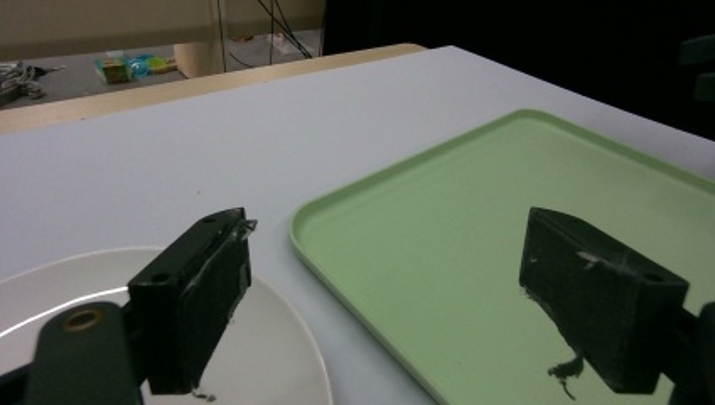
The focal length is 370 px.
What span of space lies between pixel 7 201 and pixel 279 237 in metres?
0.18

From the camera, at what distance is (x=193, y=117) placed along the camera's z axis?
360 mm

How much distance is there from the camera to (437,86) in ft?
1.73

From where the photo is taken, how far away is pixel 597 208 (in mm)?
343

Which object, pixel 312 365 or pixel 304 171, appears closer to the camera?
pixel 312 365

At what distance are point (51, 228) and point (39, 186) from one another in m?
0.05

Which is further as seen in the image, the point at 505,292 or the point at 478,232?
the point at 478,232

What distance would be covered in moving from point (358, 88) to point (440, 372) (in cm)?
37.4

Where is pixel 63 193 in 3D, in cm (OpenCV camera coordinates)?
(-20.7, -0.7, 25.6)

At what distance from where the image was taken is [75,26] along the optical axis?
2.899 feet

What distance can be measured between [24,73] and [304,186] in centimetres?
222.9

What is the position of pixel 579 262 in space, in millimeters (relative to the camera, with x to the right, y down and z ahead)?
(46, 12, 76)

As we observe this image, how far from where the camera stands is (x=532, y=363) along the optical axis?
0.681 ft

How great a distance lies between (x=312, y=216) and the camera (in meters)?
0.27

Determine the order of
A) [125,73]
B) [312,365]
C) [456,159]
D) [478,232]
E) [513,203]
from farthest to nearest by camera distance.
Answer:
[125,73]
[456,159]
[513,203]
[478,232]
[312,365]

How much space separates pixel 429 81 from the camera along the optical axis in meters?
0.54

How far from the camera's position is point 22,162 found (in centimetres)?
27.4

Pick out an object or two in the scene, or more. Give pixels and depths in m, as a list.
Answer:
- white plate (279, 355): 0.180 m
- green tray (471, 245): 0.278 m
